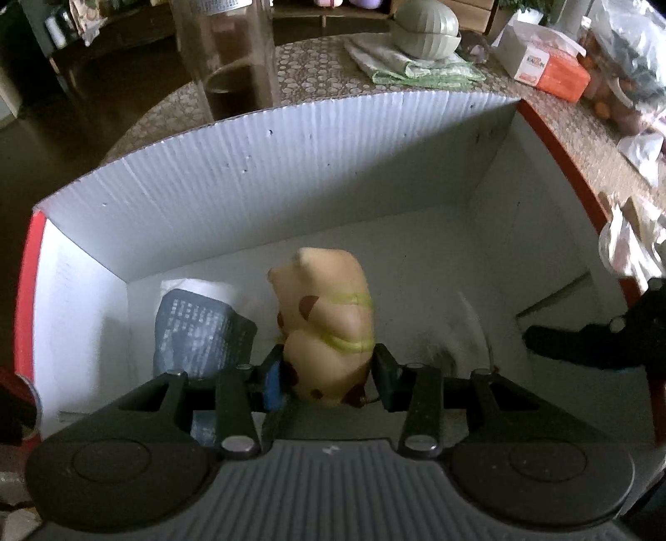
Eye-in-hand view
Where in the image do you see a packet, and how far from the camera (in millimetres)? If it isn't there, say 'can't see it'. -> (196, 329), 131 mm
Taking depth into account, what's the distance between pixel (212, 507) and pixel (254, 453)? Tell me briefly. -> Around 18 mm, point to point.
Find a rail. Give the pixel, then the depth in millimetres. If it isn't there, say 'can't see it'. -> can't see it
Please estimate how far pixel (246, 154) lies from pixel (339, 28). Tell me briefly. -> About 1619 mm apart.
